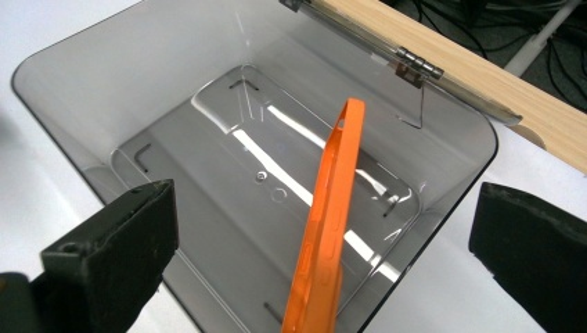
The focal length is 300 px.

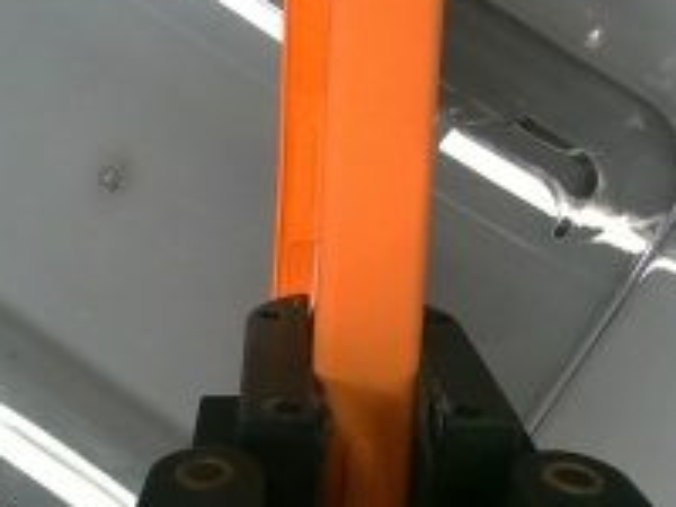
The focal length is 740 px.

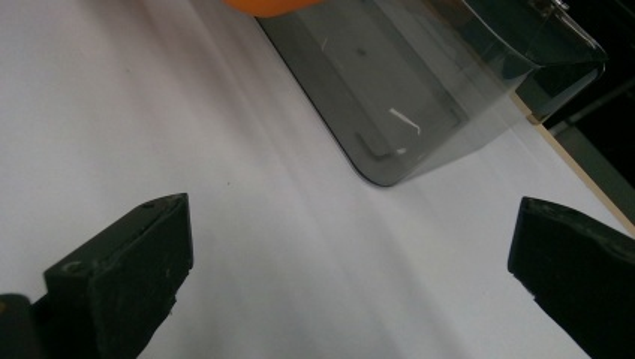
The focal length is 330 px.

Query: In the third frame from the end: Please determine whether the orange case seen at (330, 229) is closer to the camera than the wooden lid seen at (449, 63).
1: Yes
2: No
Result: 1: Yes
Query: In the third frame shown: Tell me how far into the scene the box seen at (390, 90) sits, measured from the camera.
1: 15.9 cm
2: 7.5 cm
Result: 1: 15.9 cm
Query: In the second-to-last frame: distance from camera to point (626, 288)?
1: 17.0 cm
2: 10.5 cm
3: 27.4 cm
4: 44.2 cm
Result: 1: 17.0 cm
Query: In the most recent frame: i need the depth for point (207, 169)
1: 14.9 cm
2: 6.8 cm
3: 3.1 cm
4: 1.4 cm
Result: 1: 14.9 cm
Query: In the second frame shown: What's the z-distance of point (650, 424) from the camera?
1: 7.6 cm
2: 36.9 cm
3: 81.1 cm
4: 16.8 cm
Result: 4: 16.8 cm
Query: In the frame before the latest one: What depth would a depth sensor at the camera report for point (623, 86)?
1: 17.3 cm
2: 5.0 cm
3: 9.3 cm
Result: 1: 17.3 cm
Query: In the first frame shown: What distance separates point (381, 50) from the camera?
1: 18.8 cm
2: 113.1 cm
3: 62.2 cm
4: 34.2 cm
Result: 1: 18.8 cm
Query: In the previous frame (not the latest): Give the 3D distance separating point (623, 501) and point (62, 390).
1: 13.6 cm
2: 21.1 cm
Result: 1: 13.6 cm
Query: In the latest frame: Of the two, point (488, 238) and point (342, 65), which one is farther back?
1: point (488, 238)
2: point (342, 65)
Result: 1: point (488, 238)
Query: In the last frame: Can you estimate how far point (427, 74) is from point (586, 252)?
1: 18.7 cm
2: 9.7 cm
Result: 2: 9.7 cm
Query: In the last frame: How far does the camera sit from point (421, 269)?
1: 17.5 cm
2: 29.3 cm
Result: 1: 17.5 cm
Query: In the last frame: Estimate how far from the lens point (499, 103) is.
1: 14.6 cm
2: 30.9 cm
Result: 1: 14.6 cm
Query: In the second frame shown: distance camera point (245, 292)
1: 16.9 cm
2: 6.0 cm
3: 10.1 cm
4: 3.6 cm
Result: 1: 16.9 cm
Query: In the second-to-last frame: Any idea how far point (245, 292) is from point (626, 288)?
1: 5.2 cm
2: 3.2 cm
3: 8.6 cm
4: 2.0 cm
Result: 3: 8.6 cm
